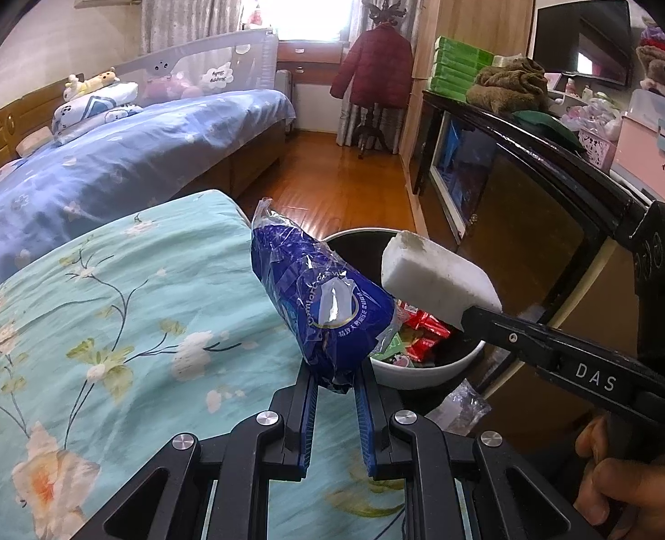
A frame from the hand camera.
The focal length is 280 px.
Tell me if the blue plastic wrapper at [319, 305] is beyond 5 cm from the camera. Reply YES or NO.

YES.

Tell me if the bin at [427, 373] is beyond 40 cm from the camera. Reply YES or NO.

NO.

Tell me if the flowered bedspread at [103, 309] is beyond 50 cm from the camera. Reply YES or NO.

NO.

